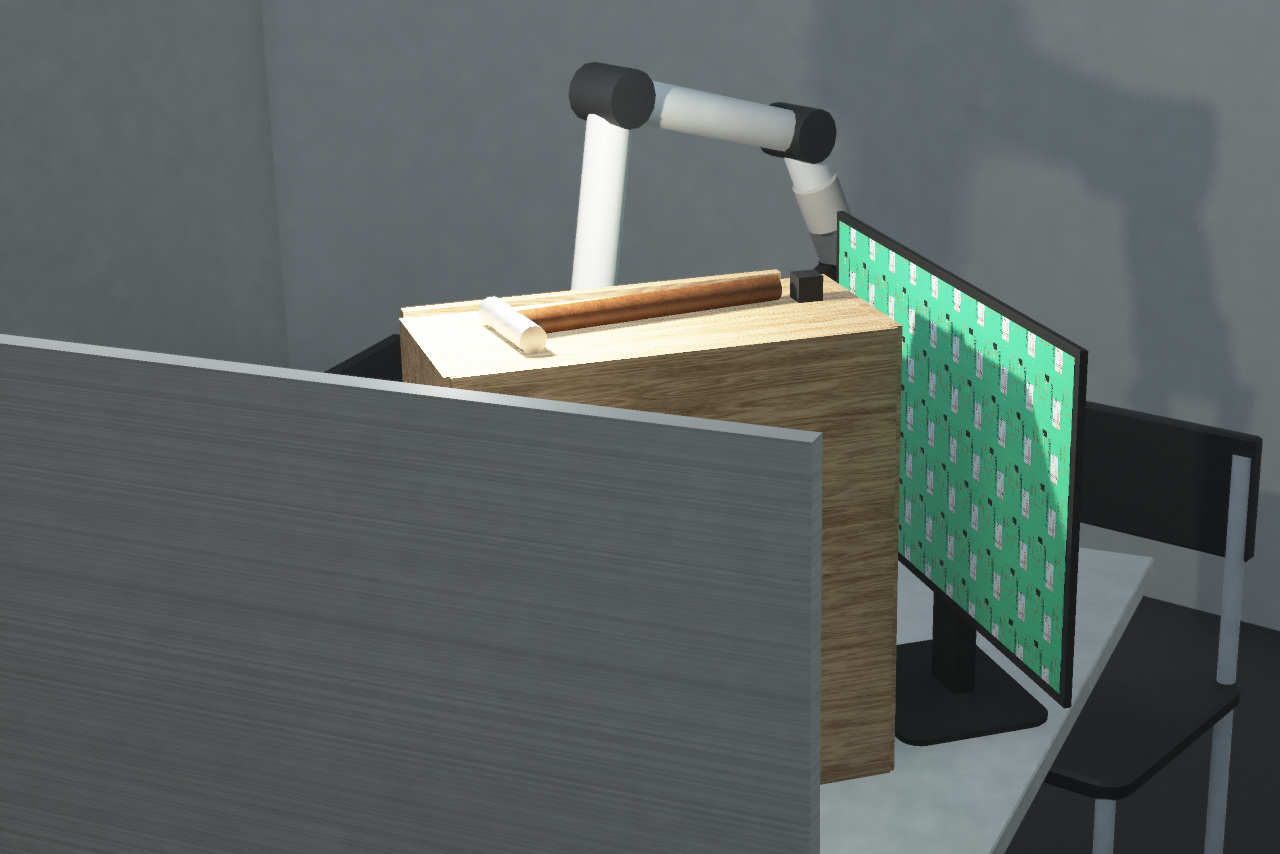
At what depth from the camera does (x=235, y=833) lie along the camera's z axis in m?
1.687

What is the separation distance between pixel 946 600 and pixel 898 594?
31.5 cm

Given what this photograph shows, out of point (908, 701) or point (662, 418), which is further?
point (908, 701)

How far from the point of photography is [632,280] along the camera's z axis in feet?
17.828

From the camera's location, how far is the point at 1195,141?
172.64 inches

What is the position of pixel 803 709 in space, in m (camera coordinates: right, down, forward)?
(0.108, 0.186, 1.448)

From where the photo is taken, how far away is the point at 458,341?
203.5 centimetres

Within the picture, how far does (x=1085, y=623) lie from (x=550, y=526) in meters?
1.201

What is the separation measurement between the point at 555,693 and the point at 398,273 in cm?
451.9

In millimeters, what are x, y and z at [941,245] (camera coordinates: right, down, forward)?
(664, -400, 4832)

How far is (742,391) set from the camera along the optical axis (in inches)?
79.45

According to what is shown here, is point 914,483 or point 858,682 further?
point 914,483

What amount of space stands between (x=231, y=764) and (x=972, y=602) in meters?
0.869

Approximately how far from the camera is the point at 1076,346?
196.6cm

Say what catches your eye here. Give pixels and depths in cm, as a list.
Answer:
- hammer [621,309]: 206.4 cm

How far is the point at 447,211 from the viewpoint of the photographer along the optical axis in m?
5.780

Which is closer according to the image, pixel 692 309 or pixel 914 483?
pixel 692 309

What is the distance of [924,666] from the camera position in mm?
2405
